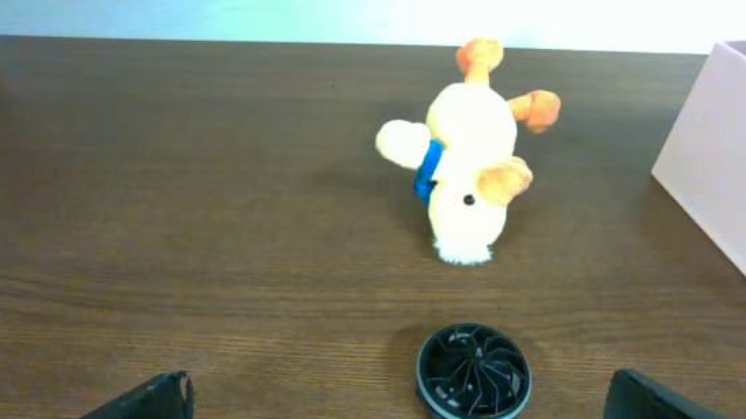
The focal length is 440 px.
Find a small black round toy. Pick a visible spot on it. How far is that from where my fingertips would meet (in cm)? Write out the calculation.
Where the fingertips would meet: at (396, 395), depth ≈ 9.5 cm
Small black round toy: at (473, 367), depth ≈ 19.7 cm
Ahead = object depth − fingertip depth = 19.7 − 9.5 = 10.2 cm
Right of the fingertips ≈ 3.3 cm
Down from the fingertips ≈ 2.4 cm
Total distance = √(ahead² + right² + down²) = √(10.2² + 3.3² + 2.4²) = 11.0 cm
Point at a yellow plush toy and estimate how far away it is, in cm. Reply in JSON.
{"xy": [458, 148], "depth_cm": 27.5}
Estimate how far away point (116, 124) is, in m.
0.402
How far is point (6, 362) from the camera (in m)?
0.225
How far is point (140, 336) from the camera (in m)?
0.237
